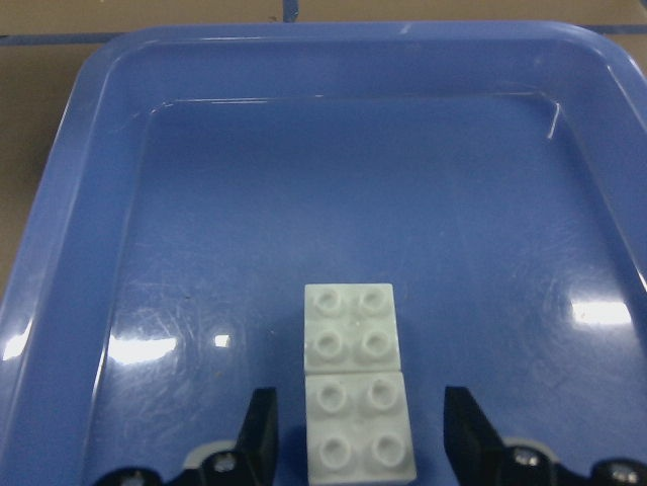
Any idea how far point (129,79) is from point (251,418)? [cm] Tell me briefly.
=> Just about 17.4 centimeters.
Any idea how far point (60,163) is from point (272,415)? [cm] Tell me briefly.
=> Just about 12.7 centimeters.
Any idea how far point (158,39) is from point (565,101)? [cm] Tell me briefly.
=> Just about 21.0 centimeters.
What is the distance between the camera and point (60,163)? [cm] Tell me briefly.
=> Estimated at 18.2 centimeters.
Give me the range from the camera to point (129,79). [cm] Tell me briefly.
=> Point (129,79) sits about 22.5 centimeters away.
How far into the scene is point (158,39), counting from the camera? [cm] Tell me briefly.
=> About 22.7 centimeters from the camera.
